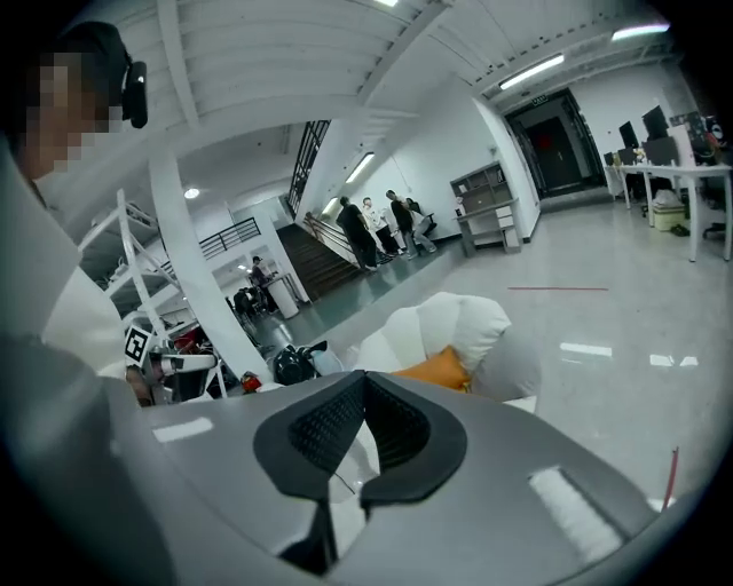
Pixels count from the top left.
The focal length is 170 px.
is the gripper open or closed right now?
the gripper's tips look closed together, with a gap left between the jaws behind them.
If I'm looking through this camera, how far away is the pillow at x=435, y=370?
About 0.65 m.
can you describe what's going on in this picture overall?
it's a fisheye view of a big white indoor space, with a gripper in the foreground and a puffy white seat with an orange cushion just past it. a few people are gathered near some stairs in the back, and there are desks with monitors off to the right. someone with a blurred face is close to the camera on the left.
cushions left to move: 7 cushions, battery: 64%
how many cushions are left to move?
7 cushions
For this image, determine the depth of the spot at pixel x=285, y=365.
About 1.27 m.
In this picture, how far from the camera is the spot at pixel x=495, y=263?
About 2.02 m.
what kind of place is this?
it looks like a large office or workshop space with white walls and a shiny light floor.
